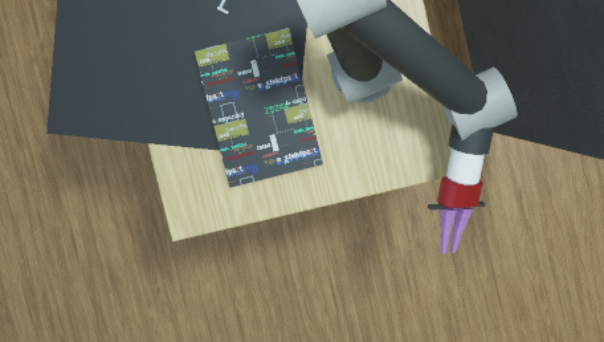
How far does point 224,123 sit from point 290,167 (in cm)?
13.5

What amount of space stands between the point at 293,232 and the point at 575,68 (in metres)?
1.199

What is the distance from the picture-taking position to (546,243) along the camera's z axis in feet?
6.801

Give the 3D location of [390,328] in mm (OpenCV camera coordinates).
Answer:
(268, 477, 2138)

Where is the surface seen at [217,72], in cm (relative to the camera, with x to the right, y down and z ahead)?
(-14.2, -16.8, 120.6)

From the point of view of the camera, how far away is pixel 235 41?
119.8 cm

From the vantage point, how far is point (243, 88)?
3.954 feet

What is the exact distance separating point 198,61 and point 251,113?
0.125m

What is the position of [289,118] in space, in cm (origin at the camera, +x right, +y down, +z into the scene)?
(-2.1, -9.0, 120.4)

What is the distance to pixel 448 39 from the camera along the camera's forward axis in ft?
6.675

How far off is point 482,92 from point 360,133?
0.893ft

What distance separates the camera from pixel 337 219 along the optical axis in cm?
211.7

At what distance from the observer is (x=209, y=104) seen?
121.3 centimetres

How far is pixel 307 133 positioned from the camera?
3.951 feet

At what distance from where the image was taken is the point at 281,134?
1208mm

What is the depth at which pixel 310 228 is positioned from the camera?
2126mm
